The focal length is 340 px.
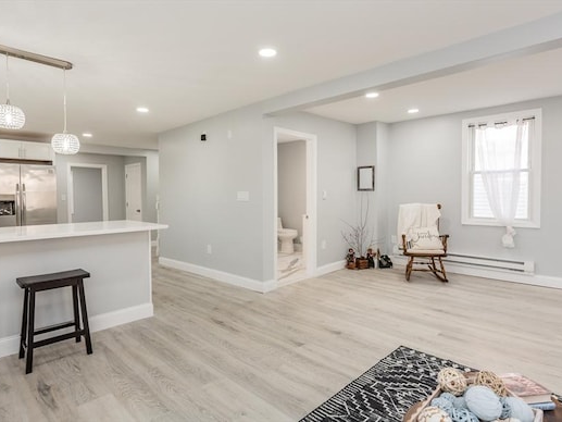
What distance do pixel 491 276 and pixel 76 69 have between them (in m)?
5.65

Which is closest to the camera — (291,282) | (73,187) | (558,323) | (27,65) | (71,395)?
(71,395)

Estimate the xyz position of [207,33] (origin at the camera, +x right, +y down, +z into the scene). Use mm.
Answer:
(-524, -1253, 2385)

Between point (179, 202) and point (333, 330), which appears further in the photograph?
point (179, 202)

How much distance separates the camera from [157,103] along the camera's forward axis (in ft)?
13.5

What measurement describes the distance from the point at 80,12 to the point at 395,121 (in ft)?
15.8

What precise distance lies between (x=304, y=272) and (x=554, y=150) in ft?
11.7

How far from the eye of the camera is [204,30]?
2351 millimetres

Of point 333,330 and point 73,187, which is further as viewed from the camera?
point 73,187

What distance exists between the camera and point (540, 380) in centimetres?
238

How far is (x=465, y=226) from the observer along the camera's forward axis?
17.2ft

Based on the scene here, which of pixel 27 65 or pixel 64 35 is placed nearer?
pixel 64 35

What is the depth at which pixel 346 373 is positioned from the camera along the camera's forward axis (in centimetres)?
241

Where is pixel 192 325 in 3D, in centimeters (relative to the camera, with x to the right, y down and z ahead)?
(-84, 109, 321)

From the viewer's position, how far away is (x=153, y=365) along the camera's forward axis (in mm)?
2458

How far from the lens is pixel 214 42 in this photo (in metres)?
2.54

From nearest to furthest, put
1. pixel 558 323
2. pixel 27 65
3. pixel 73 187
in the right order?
pixel 27 65
pixel 558 323
pixel 73 187

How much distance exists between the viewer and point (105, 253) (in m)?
3.17

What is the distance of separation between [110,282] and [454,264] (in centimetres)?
478

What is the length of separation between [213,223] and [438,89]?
10.9ft

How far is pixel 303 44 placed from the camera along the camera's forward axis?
8.60 ft

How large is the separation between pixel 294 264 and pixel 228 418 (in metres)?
3.99

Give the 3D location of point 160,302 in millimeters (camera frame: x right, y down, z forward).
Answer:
(-1391, 1057, 3854)
